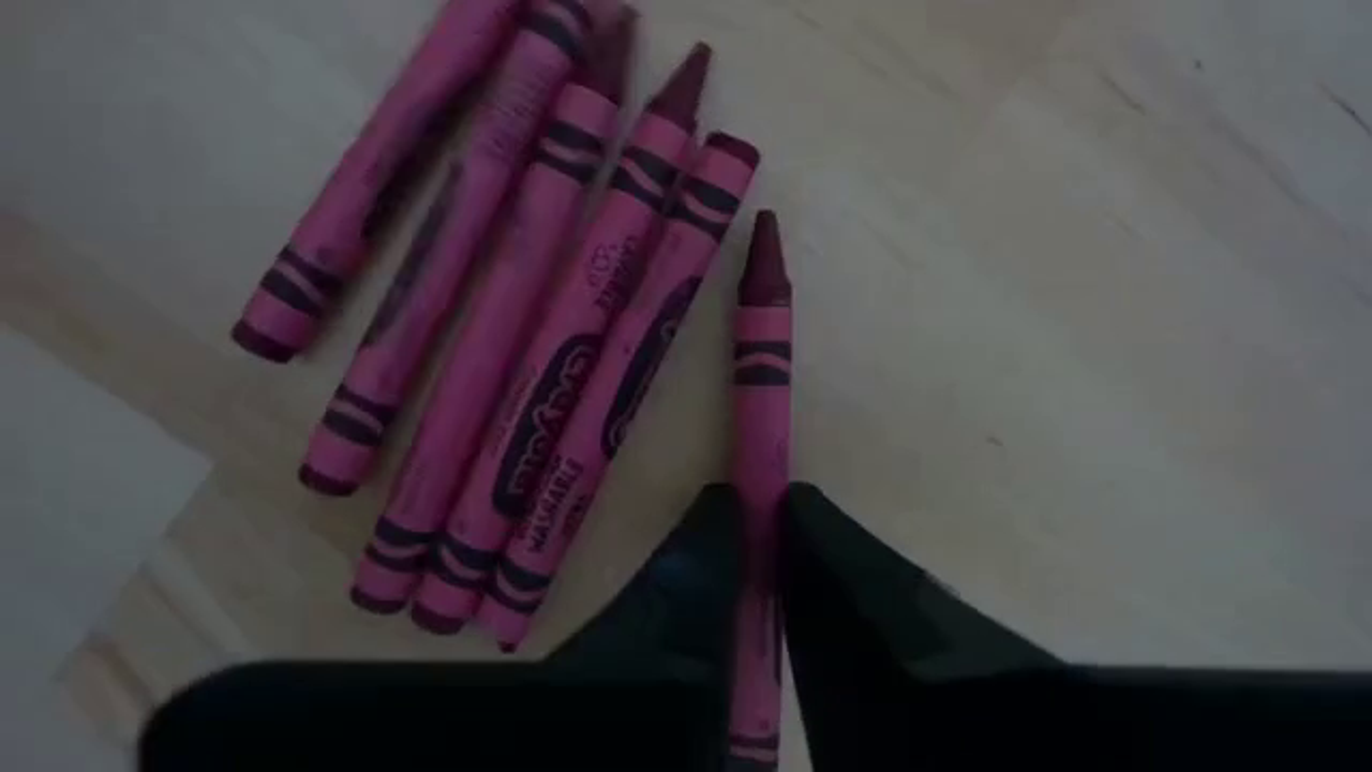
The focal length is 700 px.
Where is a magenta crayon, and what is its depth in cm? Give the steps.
Pixel: (592, 292)
Edge pixels: (429, 629), (708, 49)
Apparent size = sqrt((708 - 429)**2 + (629 - 49)**2) = 644 px
Physical size ~ 8.8 cm
Depth = focal length * physical size / apparent size = 700 * 8.8 / 644 = 9.6 cm
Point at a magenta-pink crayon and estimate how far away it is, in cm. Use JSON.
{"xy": [545, 50], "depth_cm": 8.8}
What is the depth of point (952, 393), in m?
0.104
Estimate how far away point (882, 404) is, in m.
0.104
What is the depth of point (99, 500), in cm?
9.5
